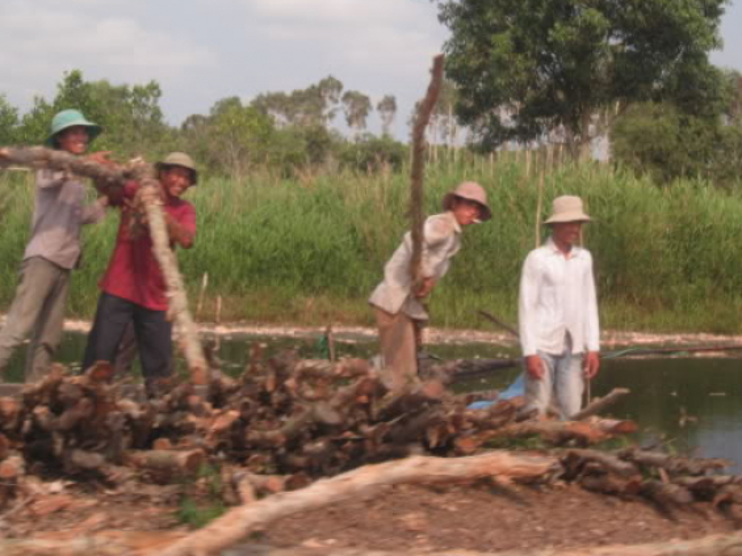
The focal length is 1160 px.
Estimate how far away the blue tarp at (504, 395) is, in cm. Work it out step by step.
Edges: (470, 408), (525, 374)
Real size ≈ 39.7 cm
Size in pixels = √((525 − 470)² + (408 − 374)²) = 65 px
Depth = focal length × real size ÷ size in pixels = 1160 × 39.7 ÷ 65 = 708.5 cm
